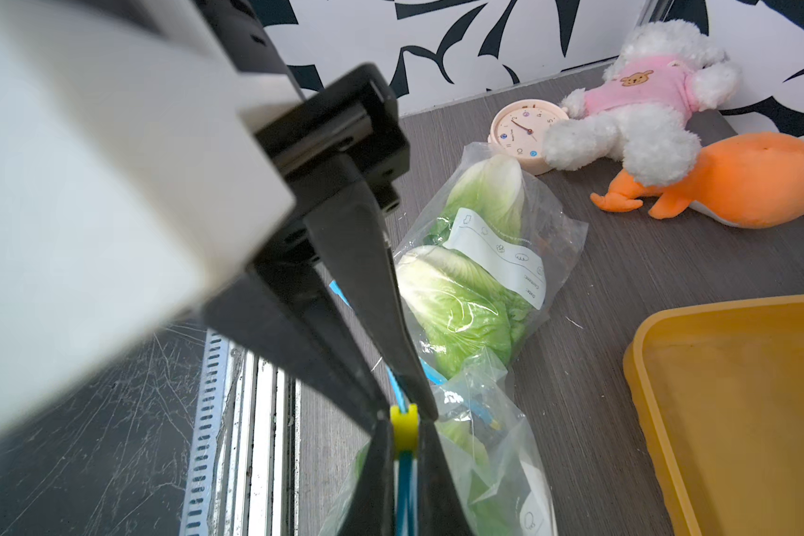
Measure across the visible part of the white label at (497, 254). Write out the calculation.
True span ≈ 12.1 cm
Edge pixels: (453, 225), (545, 287)
Span in pixels = √((545 - 453)² + (287 - 225)²) = 111 px
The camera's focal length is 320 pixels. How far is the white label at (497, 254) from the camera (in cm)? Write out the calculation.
Distance = focal length × true span / span in pixels = 320 × 12.1 / 111 = 34.9 cm
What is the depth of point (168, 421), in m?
0.43
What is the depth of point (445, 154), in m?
0.56
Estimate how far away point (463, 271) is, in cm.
35.5
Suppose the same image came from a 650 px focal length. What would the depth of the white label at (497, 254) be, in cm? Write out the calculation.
Distance = focal length × true span / span in pixels = 650 × 12.1 / 111 = 70.9 cm
